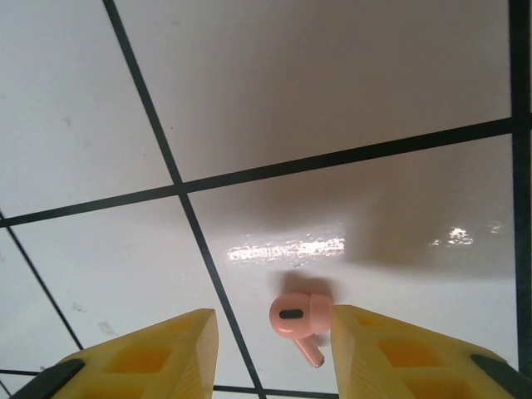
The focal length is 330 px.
Input: In a left-right flipped copy of this picture, which side would the pink earbud @ (300,316) be on relative to the tile @ (405,234), left or right?
Output: Right
Input: If the photo were cut along a vertical line running between the pink earbud @ (300,316) and the tile @ (405,234), which piece would hold the tile @ (405,234), the right or left one?
Output: Right
